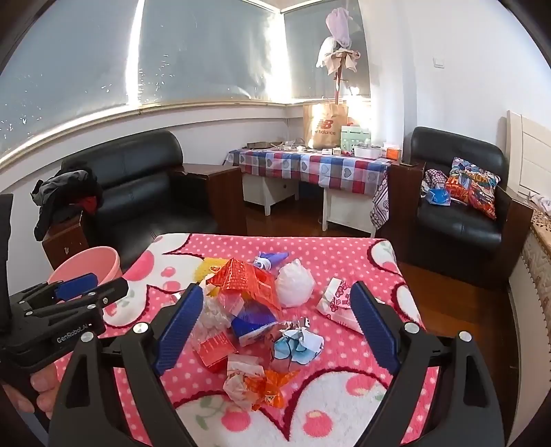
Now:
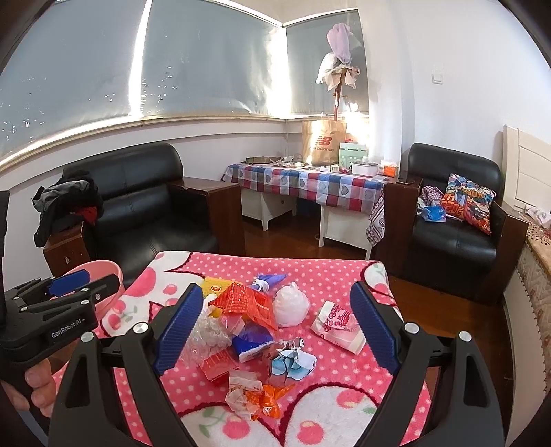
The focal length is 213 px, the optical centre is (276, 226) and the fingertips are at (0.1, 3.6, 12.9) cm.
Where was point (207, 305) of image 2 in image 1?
[205, 285]
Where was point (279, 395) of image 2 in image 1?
[283, 381]
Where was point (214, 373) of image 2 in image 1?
[212, 358]
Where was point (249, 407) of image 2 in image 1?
[249, 396]
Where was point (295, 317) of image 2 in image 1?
[299, 296]
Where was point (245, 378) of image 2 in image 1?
[244, 363]
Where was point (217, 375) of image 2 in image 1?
[215, 361]
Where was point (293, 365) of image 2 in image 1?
[298, 347]
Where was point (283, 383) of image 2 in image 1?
[287, 368]
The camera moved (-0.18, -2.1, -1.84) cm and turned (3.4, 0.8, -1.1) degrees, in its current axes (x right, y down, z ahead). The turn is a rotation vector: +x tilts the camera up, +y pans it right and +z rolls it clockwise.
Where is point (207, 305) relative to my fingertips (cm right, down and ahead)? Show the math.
In image 1: (205, 285)
Lens distortion: small
Corrected for the turn = (205, 285) rotated by (-3.4, -0.8, 1.1) degrees = (199, 298)
Shift in x = 199 - 207 = -8 px, too small to triangulate
Estimated depth ~ 29.5 cm
Right of the camera ~ -10.5 cm
Down from the camera ~ 12.1 cm
From the fingertips = (right, down, depth) - fingertips = (-10.5, 12.1, 29.5) - (0.1, 3.6, 12.9) = (-10.6, 8.5, 16.6) cm
Would the fingertips close on that exact spot? no
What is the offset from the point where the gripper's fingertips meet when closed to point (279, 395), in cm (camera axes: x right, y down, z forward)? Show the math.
In image 1: (283, 381)
Lens distortion: too large to triangulate
Estimated depth ~ 17.3 cm
Right of the camera ~ 0.3 cm
Down from the camera ~ 17.9 cm
From the fingertips = (right, down, depth) - fingertips = (0.3, 17.9, 17.3) - (0.1, 3.6, 12.9) = (0.2, 14.3, 4.4) cm
Would the fingertips close on that exact spot? no
